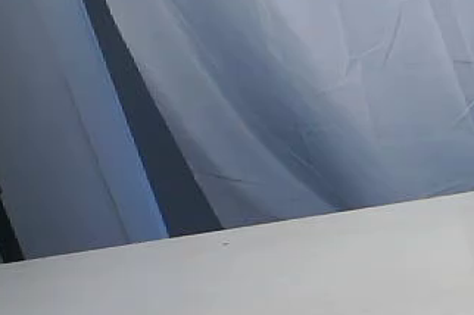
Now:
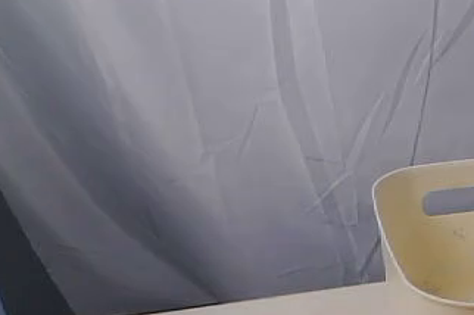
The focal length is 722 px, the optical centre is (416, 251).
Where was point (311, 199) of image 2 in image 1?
[459, 108]
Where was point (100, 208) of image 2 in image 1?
[254, 132]
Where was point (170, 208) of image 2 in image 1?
[319, 127]
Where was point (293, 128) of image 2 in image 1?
[440, 29]
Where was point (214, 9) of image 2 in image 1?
out of view
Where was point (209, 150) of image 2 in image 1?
[355, 60]
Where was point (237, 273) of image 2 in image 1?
[386, 194]
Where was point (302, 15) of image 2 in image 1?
out of view
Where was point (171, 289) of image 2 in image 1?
hidden
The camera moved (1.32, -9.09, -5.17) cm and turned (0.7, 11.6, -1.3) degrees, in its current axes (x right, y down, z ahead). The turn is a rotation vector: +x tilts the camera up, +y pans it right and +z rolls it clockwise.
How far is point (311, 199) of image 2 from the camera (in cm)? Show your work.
Same point in image 1: (459, 108)
Lens distortion: small
Corrected for the turn = (459, 108) rotated by (-0.7, -11.6, 1.3) degrees = (315, 115)
Disparity in y = 115 − 199 = -84 px
Pixels from centre = 115 − 251 = -136 px
Depth = (focal length × move down − pixels from centre × move ahead) / disparity = (722 × (-9.09) − (-136) × (-5.17)) / (-84) = (-6562.98 − 703.12) / (-84) = -7266.1 / (-84) = 86.5 cm
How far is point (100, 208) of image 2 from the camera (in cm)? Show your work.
Same point in image 1: (254, 132)
Lens distortion: small
Corrected for the turn = (254, 132) rotated by (-0.7, -11.6, 1.3) degrees = (94, 127)
Disparity in y = 127 − 208 = -81 px
Pixels from centre = 127 − 251 = -124 px
Depth = (focal length × move down − pixels from centre × move ahead) / disparity = (722 × (-9.09) − (-124) × (-5.17)) / (-81) = (-6562.98 − 641.08) / (-81) = -7204.06 / (-81) = 88.9 cm
